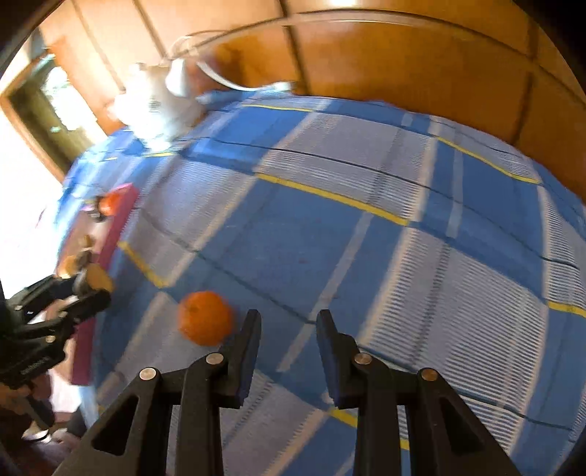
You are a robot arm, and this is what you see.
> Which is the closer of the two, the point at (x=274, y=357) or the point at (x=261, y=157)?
the point at (x=274, y=357)
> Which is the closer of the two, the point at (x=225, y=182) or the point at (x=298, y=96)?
the point at (x=225, y=182)
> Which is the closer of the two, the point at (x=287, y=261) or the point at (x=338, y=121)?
the point at (x=287, y=261)
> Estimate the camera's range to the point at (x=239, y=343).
approximately 90 mm
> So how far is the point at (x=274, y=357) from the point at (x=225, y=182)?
approximately 198 mm
